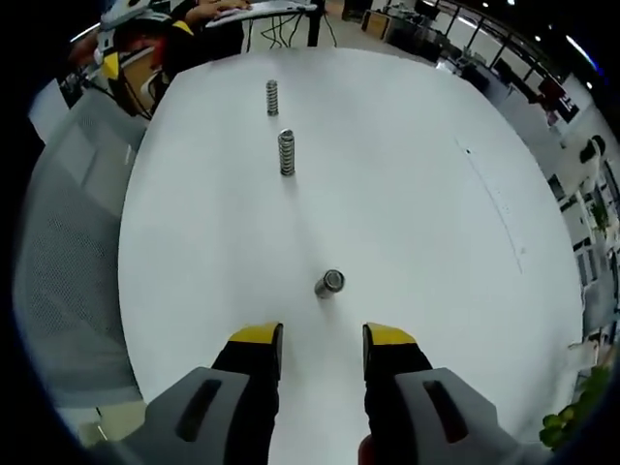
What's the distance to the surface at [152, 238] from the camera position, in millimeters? 177 mm.
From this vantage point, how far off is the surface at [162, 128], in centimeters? 24.2 cm or so.
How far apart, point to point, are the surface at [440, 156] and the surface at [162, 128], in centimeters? About 47.4 cm, straight-line.
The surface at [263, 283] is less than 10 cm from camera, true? No
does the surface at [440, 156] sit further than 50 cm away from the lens No
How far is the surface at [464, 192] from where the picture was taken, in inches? Around 9.9 in.
